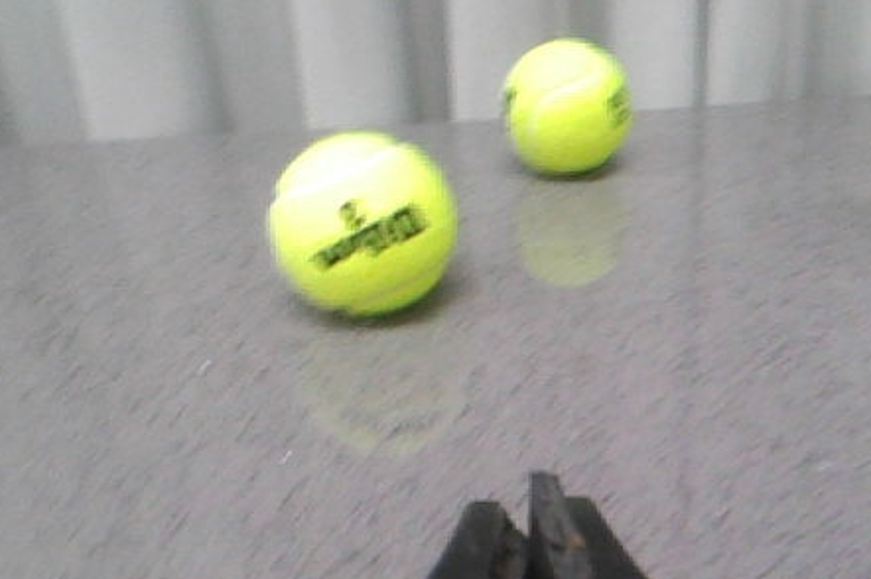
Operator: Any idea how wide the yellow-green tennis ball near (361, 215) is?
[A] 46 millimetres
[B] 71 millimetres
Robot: [B]
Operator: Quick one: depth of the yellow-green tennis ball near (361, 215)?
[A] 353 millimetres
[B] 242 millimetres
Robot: [A]
